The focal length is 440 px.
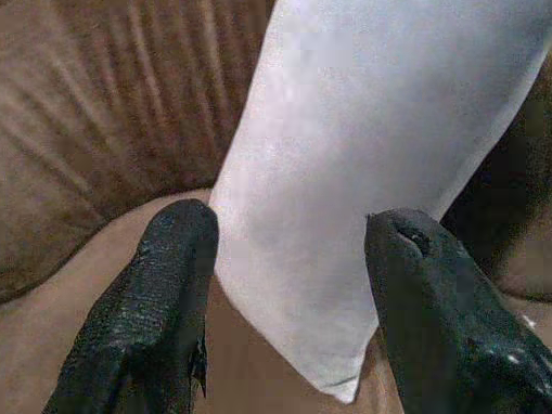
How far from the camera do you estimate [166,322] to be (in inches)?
2.43

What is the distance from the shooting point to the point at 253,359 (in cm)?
46.6

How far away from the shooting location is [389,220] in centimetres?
9.3

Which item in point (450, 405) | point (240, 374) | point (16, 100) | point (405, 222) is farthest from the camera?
point (16, 100)

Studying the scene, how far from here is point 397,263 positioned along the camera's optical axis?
85 millimetres

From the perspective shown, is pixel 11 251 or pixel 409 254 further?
pixel 11 251

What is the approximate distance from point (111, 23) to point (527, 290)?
0.606 m

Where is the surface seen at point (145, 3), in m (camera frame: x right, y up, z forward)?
(-0.174, 0.272, 0.570)

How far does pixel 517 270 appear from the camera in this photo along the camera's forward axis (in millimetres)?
479

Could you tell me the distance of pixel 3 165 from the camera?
546 mm

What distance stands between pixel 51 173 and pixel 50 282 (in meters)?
0.156

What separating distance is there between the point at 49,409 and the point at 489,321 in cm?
6.0

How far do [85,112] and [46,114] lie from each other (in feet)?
0.165

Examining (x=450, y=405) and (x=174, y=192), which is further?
(x=174, y=192)

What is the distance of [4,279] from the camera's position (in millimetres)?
575

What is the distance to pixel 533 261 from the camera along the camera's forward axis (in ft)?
1.519

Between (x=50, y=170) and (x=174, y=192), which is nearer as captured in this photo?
(x=50, y=170)

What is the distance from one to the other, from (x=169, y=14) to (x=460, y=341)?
60.2 centimetres

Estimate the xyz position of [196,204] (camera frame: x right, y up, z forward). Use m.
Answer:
(-0.017, 0.000, 0.094)

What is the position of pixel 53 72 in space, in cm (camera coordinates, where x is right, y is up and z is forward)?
(-29.9, 18.1, 56.8)

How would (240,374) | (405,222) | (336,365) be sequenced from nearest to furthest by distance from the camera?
(405,222)
(336,365)
(240,374)

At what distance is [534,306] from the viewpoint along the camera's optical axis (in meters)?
0.504

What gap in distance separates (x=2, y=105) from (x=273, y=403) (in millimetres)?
486
